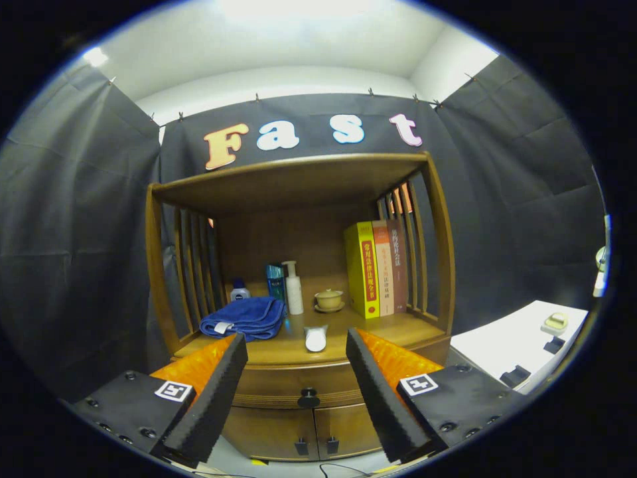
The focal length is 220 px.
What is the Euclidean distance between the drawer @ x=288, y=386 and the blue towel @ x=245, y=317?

~21.4 cm

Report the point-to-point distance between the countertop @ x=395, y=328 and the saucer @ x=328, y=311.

approx 22.9 cm

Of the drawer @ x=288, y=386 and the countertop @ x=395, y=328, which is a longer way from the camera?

The countertop is deeper.

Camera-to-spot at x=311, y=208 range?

Around 70.3 cm.

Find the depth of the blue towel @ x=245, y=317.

The blue towel @ x=245, y=317 sits about 45.7 cm away.

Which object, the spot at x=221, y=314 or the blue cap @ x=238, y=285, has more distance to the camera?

The more distant is the blue cap @ x=238, y=285.

